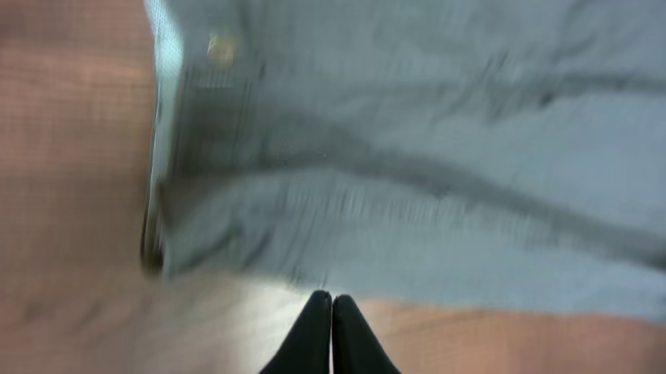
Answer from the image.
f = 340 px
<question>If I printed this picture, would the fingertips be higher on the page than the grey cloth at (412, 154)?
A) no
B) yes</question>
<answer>A)</answer>
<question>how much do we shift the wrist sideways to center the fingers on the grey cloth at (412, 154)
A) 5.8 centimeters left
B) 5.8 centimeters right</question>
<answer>B)</answer>
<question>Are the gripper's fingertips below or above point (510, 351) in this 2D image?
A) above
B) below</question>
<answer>A)</answer>
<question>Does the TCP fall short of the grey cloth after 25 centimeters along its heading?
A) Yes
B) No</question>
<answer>B)</answer>
